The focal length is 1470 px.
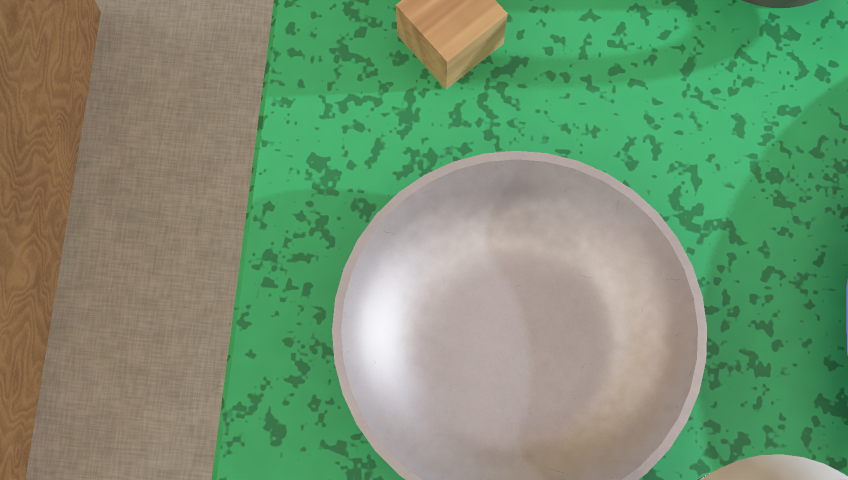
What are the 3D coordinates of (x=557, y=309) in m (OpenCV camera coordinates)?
(0.046, 0.024, 0.505)

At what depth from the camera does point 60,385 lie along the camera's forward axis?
1384 mm

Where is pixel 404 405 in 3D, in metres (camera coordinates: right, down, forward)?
(-0.007, 0.055, 0.492)

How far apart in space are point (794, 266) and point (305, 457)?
0.18m

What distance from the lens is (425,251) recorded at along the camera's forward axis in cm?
50.6

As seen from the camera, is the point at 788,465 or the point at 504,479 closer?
the point at 788,465

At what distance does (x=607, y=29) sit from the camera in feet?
1.76

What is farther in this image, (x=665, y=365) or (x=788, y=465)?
(x=665, y=365)

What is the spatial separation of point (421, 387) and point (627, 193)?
9.5 cm

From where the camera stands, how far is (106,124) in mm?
1449

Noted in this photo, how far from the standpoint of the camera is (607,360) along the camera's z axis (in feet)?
1.64

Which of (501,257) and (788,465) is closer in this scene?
(788,465)

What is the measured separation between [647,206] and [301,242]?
0.12 metres

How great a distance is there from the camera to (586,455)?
48.7 centimetres

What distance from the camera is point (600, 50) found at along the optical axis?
53.4 centimetres

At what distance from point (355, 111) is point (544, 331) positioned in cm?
10.5

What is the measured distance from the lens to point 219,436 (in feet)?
1.64
